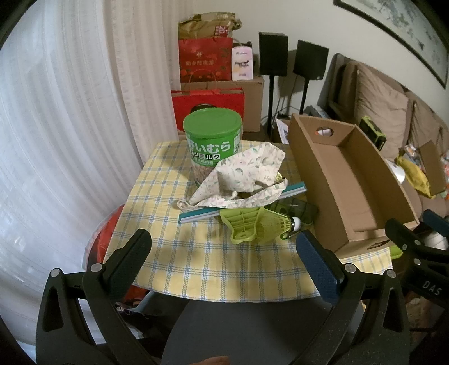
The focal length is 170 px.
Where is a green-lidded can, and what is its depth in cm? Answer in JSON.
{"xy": [212, 140], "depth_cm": 26.1}
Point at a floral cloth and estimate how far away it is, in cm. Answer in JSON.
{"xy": [246, 174], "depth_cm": 26.4}
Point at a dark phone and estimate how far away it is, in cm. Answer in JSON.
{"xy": [297, 209], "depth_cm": 28.1}
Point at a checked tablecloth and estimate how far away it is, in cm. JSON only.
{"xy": [196, 253], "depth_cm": 24.0}
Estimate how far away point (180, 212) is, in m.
0.292
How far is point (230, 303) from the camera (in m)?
0.195
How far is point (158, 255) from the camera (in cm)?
23.8
